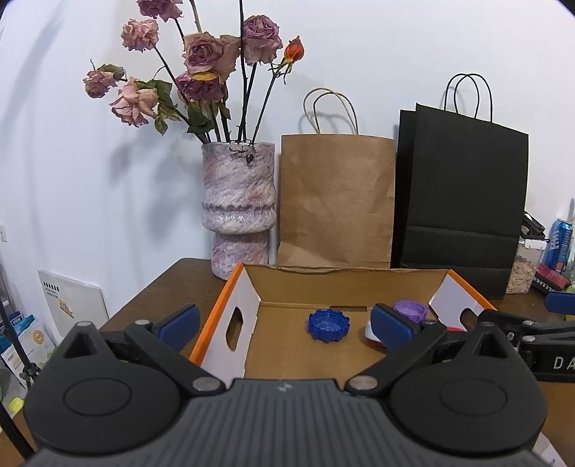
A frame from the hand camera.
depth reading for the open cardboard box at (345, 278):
38.1 centimetres
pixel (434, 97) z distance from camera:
42.2 centimetres
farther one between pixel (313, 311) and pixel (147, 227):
Pixel (147, 227)
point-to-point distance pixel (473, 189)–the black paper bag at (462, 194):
2.6 centimetres
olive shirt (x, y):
Not in this picture
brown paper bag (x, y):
(336, 201)
